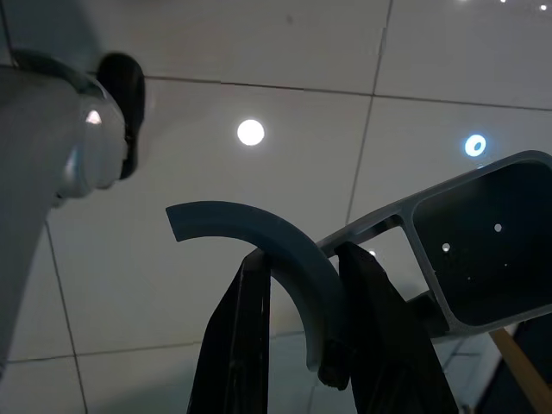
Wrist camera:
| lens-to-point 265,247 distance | 9.4 cm |
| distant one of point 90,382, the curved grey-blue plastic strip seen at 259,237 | point 90,382 |
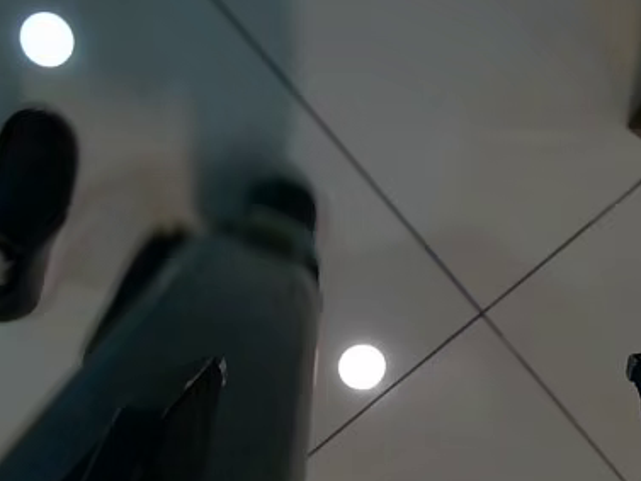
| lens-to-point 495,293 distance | 67.2 cm |
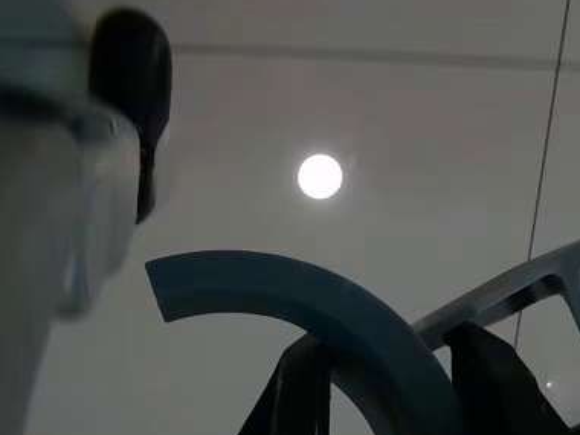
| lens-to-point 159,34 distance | 57.4 cm |
